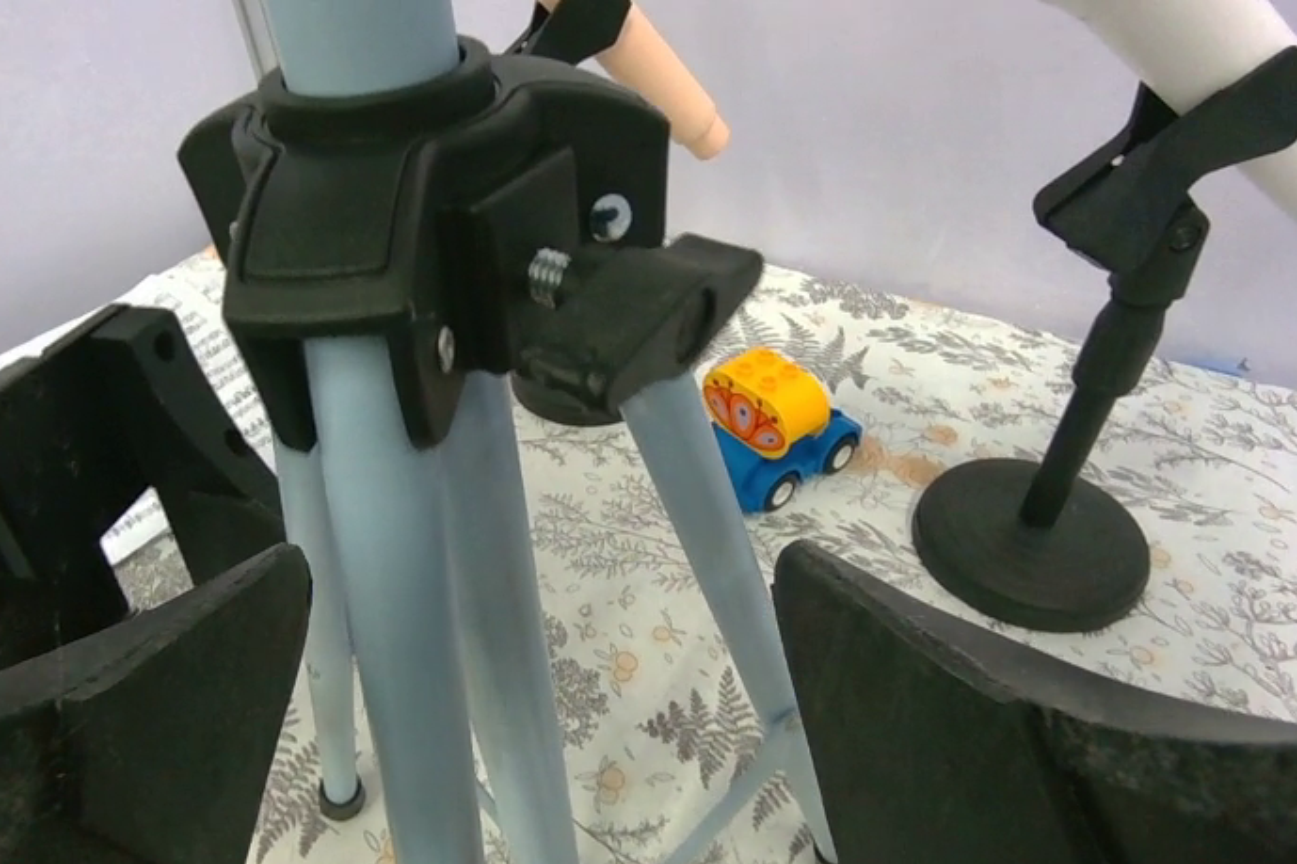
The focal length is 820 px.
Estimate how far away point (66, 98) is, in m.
0.659
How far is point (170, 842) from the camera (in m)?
0.096
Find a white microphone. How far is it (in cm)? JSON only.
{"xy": [1192, 42], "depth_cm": 24.8}
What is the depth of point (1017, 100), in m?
0.492
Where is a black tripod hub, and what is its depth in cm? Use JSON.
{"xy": [1026, 537], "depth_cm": 40.7}
